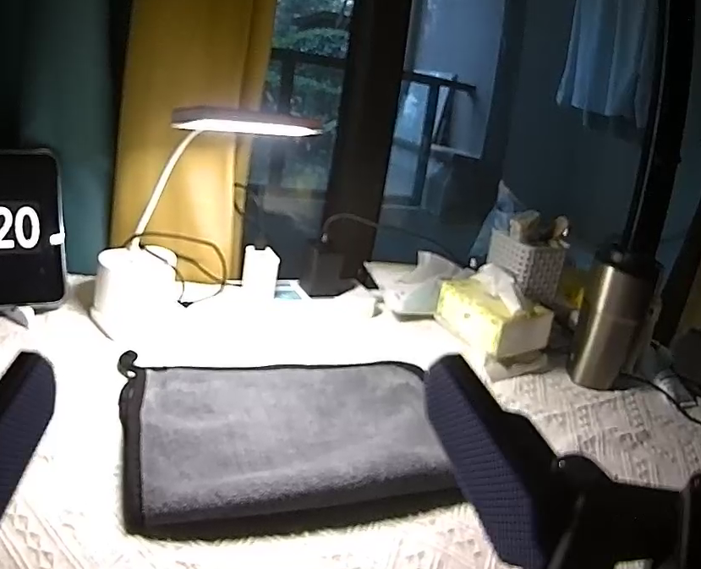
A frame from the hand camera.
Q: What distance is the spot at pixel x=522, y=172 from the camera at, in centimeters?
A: approximately 237.8 cm
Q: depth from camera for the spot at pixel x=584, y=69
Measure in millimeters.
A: approximately 1847 mm
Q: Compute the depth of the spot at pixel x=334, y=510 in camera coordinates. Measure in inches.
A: approximately 14.4 in
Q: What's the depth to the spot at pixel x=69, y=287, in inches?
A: approximately 22.6 in
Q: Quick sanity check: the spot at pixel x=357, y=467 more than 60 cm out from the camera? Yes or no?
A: no
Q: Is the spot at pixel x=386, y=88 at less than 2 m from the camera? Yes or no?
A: yes
